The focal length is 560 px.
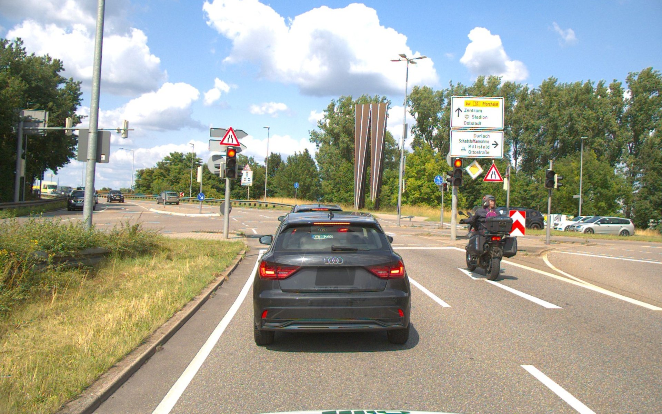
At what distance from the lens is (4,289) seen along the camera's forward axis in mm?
6172

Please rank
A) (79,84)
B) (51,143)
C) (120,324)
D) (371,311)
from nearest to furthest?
(371,311)
(120,324)
(51,143)
(79,84)

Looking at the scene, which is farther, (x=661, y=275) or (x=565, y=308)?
(x=661, y=275)

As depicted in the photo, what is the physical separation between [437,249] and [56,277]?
12.8 m

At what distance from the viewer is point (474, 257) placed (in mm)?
12003

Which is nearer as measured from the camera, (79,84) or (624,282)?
(624,282)

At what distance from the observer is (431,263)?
14340mm

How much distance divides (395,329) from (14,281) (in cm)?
463

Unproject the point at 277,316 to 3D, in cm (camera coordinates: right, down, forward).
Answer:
(-60, 110, 566)

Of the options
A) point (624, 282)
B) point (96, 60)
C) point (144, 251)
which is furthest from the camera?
point (144, 251)

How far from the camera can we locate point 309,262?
5.74 m

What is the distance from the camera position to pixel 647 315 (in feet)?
26.7

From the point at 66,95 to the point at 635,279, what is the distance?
53.7 metres

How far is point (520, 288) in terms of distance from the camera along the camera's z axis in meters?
10.3

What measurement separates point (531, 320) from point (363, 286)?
10.3 feet

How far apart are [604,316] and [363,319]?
13.5 ft

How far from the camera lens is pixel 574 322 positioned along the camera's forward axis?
7.44 meters

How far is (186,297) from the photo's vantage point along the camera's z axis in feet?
26.9

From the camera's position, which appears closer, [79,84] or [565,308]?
[565,308]

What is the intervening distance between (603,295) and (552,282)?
1.35 meters

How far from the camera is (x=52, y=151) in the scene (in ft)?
154

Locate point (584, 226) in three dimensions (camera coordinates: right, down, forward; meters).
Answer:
(17.60, 1.51, 39.48)

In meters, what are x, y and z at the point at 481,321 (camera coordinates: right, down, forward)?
(1.93, 1.49, 7.40)
